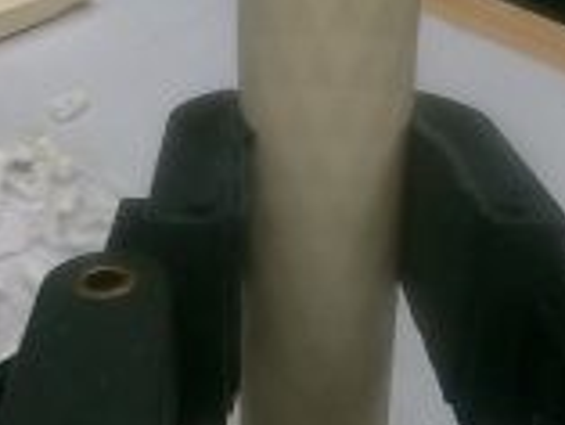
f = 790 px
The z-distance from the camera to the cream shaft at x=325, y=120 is 0.090 m.
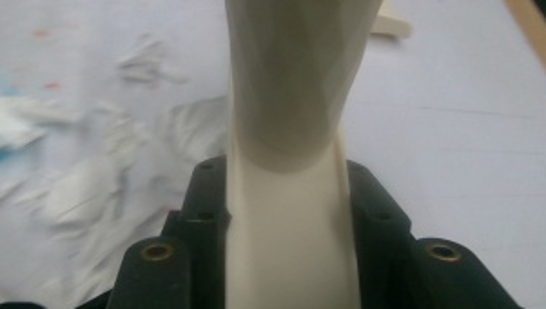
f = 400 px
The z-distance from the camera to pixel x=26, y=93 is 0.153 m.
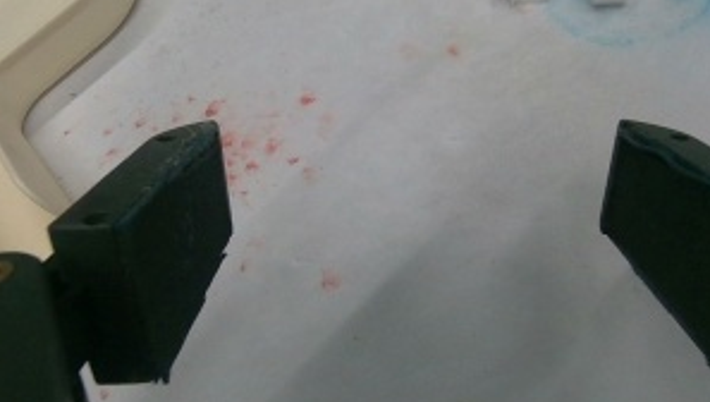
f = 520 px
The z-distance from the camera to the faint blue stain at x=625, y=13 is 0.137 m.
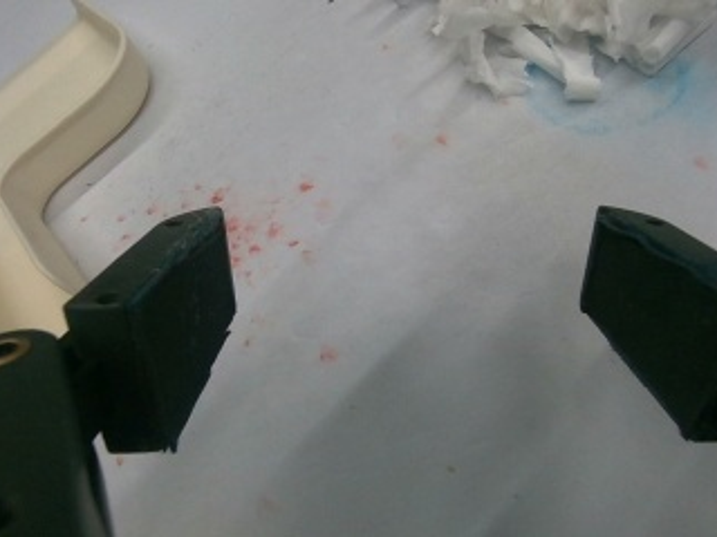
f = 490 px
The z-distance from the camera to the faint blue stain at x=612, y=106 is 0.139 m.
